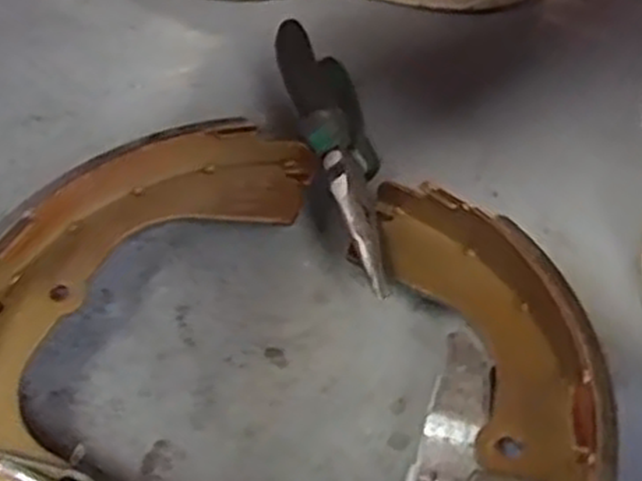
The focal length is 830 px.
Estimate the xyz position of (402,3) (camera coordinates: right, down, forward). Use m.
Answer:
(0.051, -0.150, 0.530)

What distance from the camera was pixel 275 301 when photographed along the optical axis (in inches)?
15.27

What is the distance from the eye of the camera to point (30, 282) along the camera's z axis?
355 mm

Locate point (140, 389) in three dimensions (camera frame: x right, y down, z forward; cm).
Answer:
(-7.9, 6.5, 35.8)

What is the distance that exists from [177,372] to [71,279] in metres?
0.06

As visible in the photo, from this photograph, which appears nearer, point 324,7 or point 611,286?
point 611,286

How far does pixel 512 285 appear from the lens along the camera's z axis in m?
0.35

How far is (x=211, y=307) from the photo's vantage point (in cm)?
38.4

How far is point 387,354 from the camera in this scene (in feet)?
1.22

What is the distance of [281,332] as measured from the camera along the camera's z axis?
378mm

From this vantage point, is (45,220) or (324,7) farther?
(324,7)

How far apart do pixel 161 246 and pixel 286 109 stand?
115mm

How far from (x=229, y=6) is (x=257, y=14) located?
0.02m

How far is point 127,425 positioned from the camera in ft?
1.14

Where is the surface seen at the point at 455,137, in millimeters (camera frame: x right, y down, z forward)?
(72, -57, 462)

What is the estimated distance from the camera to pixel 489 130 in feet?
1.54

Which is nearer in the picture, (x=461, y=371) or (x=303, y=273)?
(x=461, y=371)

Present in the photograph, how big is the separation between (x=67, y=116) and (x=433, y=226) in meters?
0.22

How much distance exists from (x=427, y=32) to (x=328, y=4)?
0.214ft

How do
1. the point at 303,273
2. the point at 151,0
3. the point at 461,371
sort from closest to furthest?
1. the point at 461,371
2. the point at 303,273
3. the point at 151,0

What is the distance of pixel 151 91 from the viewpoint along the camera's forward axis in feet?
1.61

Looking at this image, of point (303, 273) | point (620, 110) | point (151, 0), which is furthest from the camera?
point (151, 0)

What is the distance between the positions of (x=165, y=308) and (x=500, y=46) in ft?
0.89
